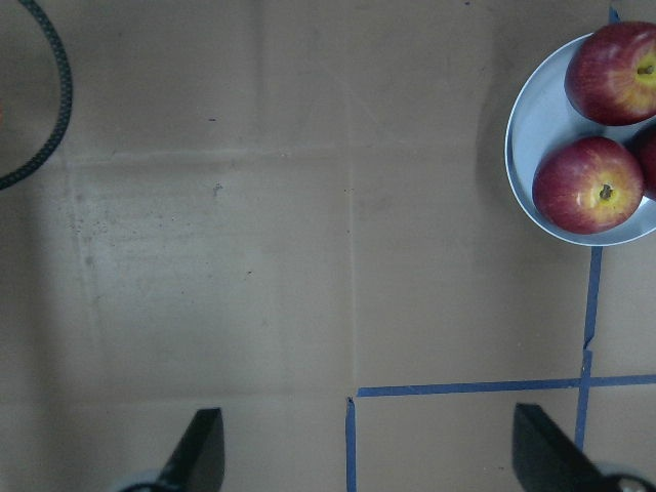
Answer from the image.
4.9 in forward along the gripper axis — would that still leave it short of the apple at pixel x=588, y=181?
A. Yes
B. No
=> A
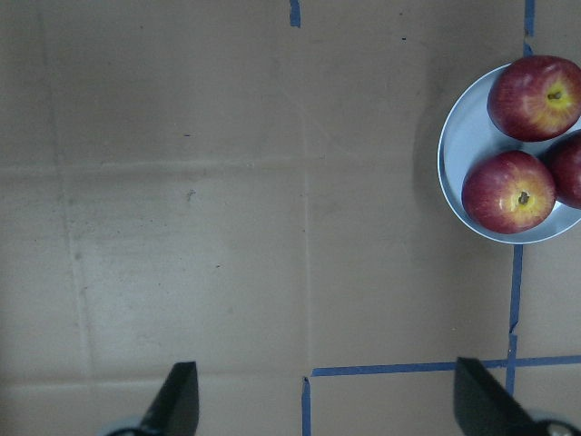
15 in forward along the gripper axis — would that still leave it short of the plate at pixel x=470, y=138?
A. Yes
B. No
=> B
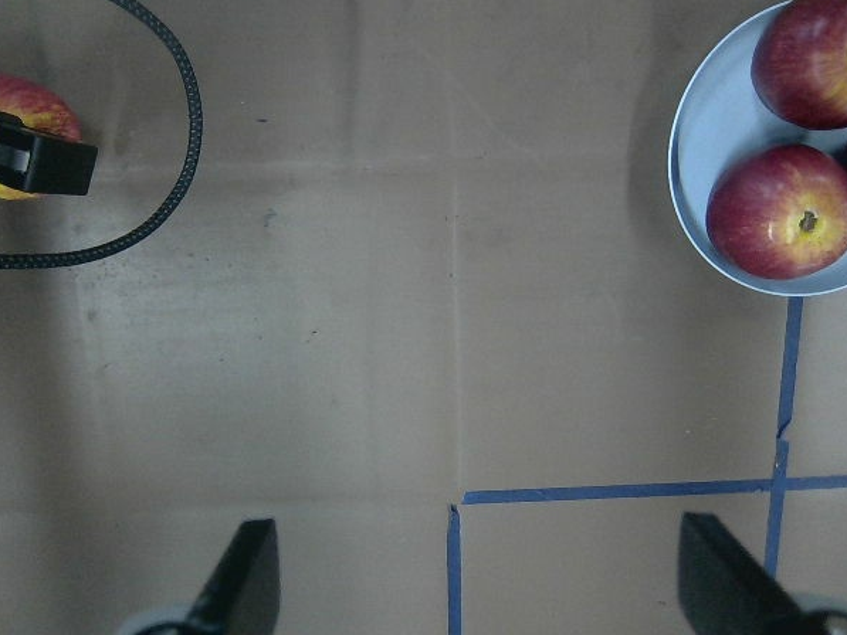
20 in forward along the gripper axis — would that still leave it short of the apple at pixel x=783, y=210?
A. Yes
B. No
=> B
